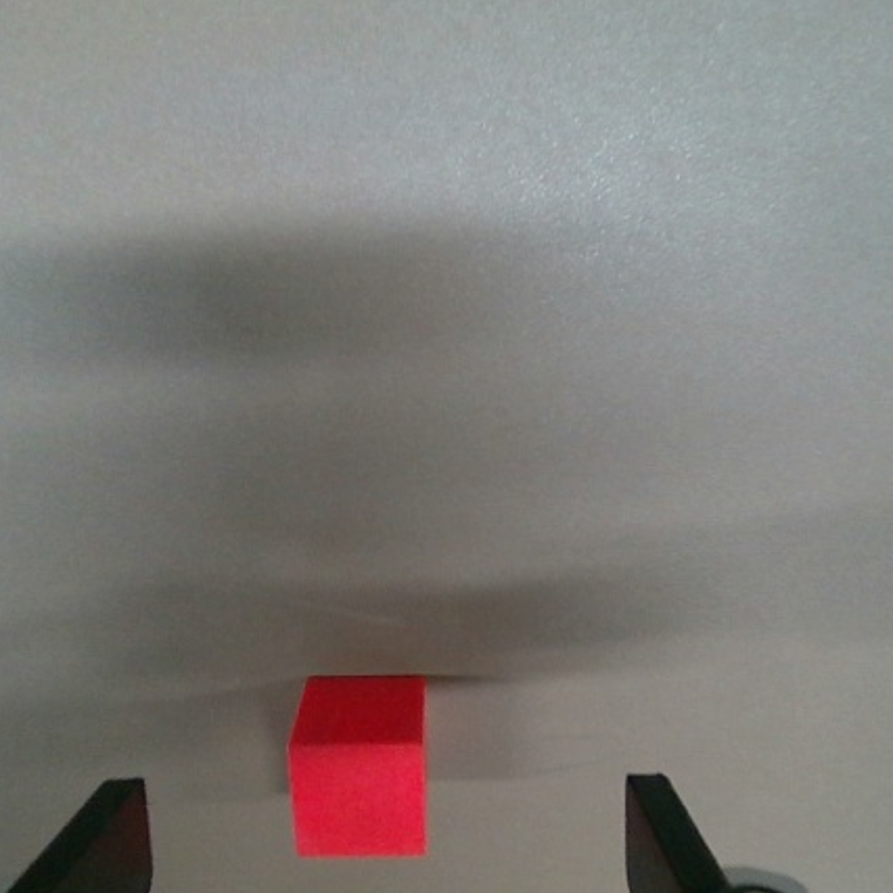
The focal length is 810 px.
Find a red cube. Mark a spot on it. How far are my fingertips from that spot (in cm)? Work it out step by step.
Where the fingertips would meet: at (388, 789), depth ≈ 16.4 cm
Red cube: at (358, 770), depth ≈ 20.8 cm
Ahead = object depth - fingertip depth = 20.8 - 16.4 = 4.4 cm
Right of the fingertips ≈ -1.1 cm
Down from the fingertips ≈ 1.1 cm
Total distance = √(ahead² + right² + down²) = √(4.4² + (-1.1)² + 1.1²) = 4.7 cm
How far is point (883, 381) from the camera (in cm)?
21.1
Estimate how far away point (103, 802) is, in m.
0.137
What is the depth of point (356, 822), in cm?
21.2
